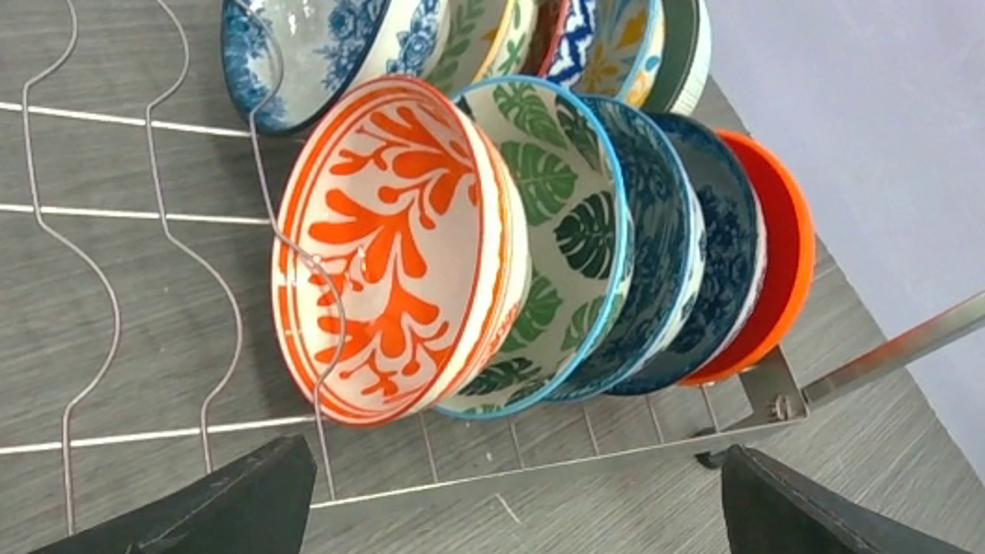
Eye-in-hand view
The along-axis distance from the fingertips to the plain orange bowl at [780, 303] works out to 0.13 meters.
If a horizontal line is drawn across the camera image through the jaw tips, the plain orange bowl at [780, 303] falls above it.
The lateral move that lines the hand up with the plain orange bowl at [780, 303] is 0.10 meters to the right.
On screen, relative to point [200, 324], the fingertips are lower.
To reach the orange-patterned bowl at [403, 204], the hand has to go left.
